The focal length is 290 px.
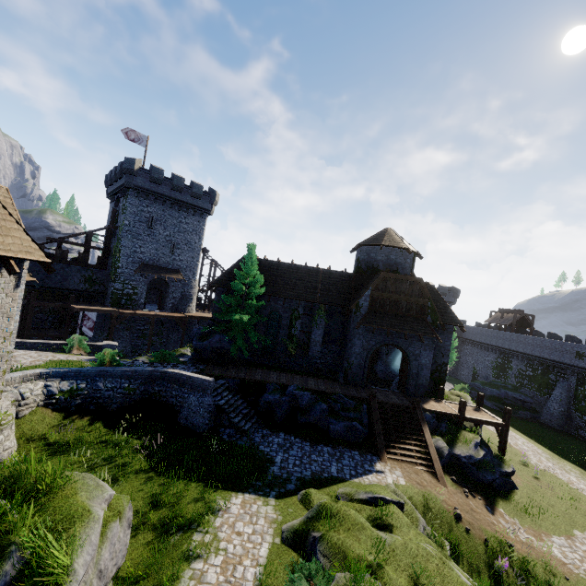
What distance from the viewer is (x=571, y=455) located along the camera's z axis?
27.0 metres

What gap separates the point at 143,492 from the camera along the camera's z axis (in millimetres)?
11023

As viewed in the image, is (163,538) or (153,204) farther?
(153,204)

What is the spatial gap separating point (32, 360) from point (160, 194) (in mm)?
24570

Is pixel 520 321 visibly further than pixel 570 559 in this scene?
Yes

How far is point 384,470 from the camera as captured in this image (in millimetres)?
15304

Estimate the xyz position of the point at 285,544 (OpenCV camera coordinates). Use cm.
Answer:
(-25, 808, 946)

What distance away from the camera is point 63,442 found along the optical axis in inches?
508

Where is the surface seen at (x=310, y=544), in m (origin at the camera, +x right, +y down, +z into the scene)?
(0.56, 7.91, 9.27)

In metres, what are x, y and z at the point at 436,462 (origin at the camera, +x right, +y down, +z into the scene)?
(7.97, 9.42, 16.43)

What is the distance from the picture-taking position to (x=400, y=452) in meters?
16.8

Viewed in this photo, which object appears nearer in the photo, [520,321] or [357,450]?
[357,450]

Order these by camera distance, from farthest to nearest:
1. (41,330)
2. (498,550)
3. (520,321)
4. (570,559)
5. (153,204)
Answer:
(520,321)
(153,204)
(41,330)
(570,559)
(498,550)

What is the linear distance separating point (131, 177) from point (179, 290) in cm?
1438

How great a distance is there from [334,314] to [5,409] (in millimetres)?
20823

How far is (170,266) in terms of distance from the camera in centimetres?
3799

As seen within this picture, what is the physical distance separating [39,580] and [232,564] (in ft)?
16.1

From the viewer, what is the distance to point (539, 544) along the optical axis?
1447 cm

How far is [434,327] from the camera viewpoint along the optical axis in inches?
887

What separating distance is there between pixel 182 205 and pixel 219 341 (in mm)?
23468

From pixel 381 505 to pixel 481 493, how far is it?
970 cm

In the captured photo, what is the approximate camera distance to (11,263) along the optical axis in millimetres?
10245

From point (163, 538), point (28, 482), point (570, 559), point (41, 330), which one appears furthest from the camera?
point (41, 330)
